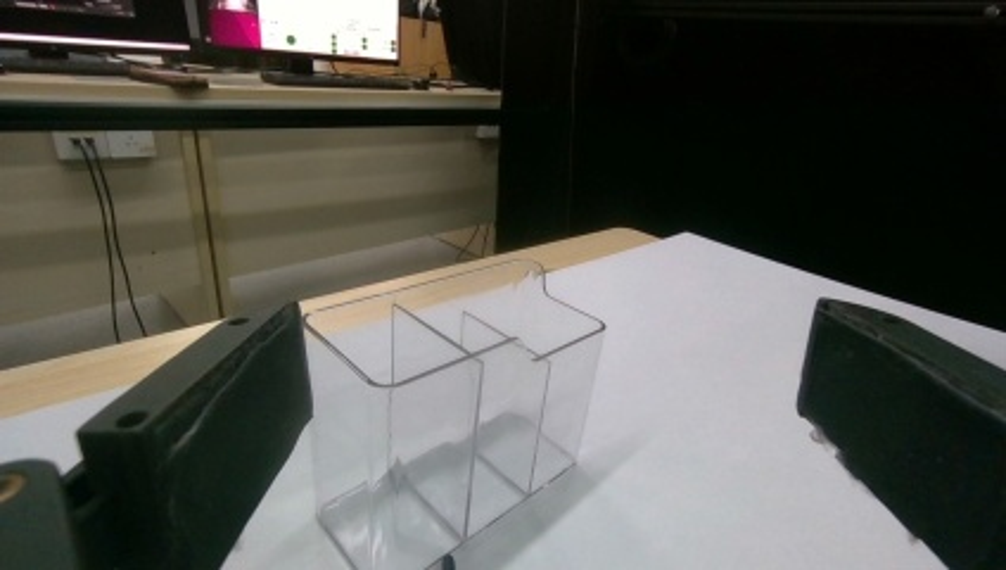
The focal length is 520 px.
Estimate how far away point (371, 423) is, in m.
0.169
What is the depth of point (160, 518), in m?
0.053
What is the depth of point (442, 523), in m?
0.210
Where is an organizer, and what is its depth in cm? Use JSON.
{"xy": [459, 412], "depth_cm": 19.1}
